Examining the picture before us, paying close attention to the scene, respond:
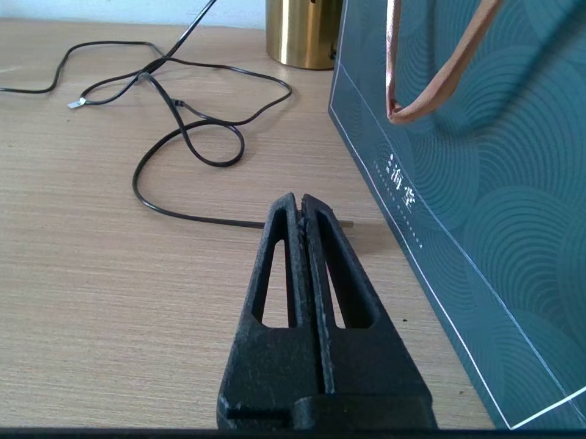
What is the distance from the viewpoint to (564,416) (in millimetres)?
175

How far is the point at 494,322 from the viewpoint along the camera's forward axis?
0.210m

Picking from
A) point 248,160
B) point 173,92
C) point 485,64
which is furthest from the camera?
point 173,92

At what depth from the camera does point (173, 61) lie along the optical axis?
490 millimetres

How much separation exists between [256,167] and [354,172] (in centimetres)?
9.0

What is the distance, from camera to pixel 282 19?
467mm

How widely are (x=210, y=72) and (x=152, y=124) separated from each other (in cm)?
12.3

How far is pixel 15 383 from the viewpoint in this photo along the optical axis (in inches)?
8.42

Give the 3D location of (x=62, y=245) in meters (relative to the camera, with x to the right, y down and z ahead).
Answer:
(-0.175, 0.020, 0.285)

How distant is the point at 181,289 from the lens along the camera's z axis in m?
0.265

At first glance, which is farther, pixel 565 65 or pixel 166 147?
pixel 166 147

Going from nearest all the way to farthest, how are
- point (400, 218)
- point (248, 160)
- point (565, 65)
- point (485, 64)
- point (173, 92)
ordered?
point (565, 65) < point (485, 64) < point (400, 218) < point (248, 160) < point (173, 92)

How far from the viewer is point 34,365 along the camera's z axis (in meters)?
0.222

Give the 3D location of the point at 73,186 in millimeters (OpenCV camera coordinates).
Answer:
(-191, -29, 327)

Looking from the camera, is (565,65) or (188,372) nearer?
(565,65)

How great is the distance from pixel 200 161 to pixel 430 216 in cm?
20.9

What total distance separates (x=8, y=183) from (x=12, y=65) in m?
0.236

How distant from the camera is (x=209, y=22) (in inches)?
22.37

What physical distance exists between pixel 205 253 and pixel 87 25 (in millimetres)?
476

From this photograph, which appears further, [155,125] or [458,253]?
[155,125]

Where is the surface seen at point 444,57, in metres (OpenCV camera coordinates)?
(0.080, -0.087, 0.216)

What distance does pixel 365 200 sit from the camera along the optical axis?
338 millimetres

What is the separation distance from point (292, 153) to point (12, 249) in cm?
24.5
